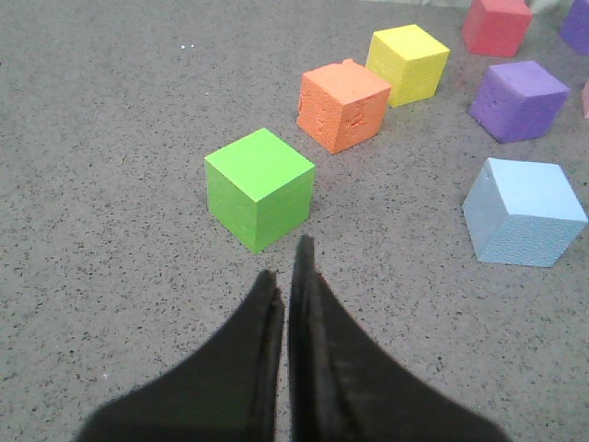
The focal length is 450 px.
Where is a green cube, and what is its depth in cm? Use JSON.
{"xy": [260, 180], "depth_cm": 32.5}
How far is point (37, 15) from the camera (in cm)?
58.6
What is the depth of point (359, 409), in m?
0.061
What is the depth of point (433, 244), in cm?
37.7
